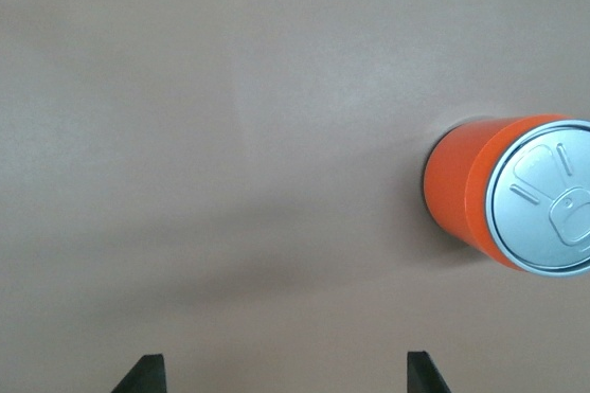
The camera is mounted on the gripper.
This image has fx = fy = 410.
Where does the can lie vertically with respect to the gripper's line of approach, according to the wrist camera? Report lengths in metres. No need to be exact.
0.05 m up.
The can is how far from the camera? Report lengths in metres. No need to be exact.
0.42 m.
